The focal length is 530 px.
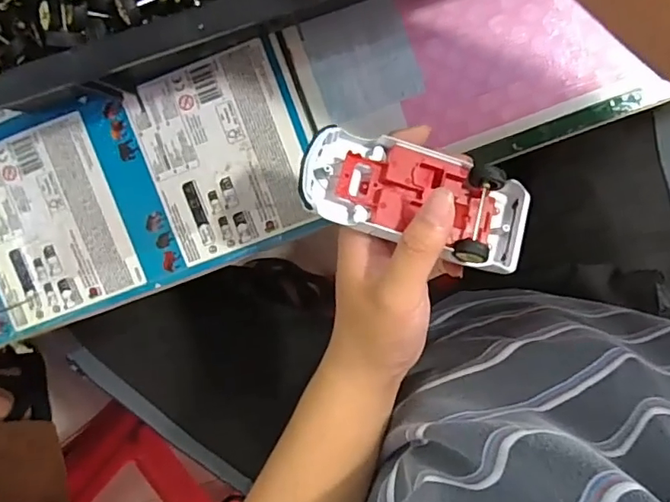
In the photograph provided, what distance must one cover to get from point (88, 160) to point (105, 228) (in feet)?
0.167

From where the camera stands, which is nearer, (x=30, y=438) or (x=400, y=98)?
(x=400, y=98)

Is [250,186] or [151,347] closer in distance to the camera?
[250,186]

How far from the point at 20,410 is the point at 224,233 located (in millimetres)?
901

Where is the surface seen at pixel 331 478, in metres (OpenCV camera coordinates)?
(-0.002, 0.138, 0.322)

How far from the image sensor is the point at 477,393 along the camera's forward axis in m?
0.327

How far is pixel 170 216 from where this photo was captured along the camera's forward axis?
384mm

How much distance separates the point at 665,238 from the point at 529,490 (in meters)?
0.319

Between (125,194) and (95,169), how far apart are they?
2.9 centimetres

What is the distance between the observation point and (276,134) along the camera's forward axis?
1.236ft

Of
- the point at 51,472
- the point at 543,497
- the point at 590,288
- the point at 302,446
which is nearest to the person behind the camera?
the point at 543,497

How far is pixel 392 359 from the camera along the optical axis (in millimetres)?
294

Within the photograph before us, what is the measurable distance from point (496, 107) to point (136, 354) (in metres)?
0.413

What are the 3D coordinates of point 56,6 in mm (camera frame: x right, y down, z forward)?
(-154, -135, 291)

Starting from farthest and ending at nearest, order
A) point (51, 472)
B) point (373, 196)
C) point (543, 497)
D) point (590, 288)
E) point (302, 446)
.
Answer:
1. point (51, 472)
2. point (590, 288)
3. point (302, 446)
4. point (373, 196)
5. point (543, 497)

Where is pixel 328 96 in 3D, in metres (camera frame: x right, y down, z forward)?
(-0.005, -0.109, 0.371)

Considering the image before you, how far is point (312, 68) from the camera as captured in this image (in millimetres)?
371

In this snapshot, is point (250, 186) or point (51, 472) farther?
point (51, 472)

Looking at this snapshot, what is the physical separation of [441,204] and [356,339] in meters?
0.091

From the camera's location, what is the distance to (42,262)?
0.390m

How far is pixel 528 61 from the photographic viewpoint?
1.183 feet

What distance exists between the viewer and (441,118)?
37.1 centimetres

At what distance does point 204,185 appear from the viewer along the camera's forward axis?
380mm
